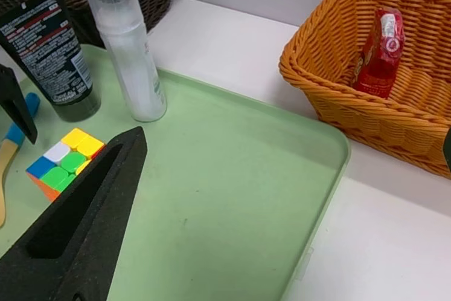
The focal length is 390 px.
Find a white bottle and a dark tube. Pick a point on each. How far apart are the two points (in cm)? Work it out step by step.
White bottle: at (129, 51), depth: about 34.7 cm
Dark tube: at (48, 56), depth: about 36.9 cm
Gap in the image plane: about 8.4 cm
Depth gap = 36.9 - 34.7 = 2.2 cm
Distance = sqrt(gap in the image plane^2 + depth gap^2) = sqrt(8.4^2 + 2.2^2) = 8.7 cm
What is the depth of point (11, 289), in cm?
7.0
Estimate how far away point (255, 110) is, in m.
0.433
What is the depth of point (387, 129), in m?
0.343
